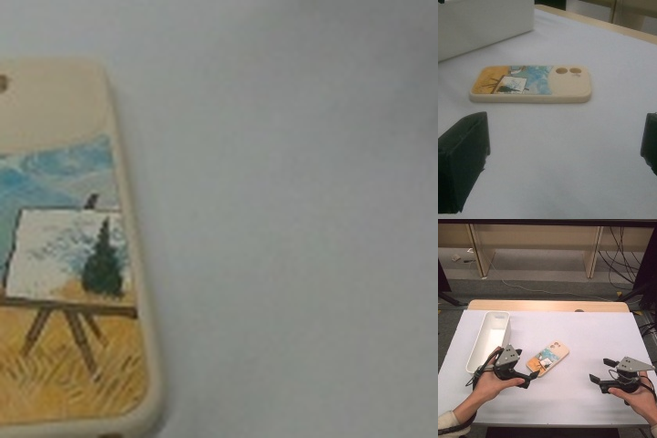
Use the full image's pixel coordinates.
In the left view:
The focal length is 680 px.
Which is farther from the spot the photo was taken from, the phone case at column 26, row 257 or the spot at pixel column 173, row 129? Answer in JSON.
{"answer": "spot at pixel column 173, row 129"}

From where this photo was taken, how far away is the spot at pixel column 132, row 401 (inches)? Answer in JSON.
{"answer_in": 7.5}

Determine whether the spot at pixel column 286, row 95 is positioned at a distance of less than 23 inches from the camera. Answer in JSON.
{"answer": true}

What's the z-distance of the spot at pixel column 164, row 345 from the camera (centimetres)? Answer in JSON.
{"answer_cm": 21.4}

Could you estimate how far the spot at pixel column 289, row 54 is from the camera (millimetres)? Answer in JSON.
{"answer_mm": 329}

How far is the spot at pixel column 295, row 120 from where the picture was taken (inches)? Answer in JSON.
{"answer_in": 11.7}

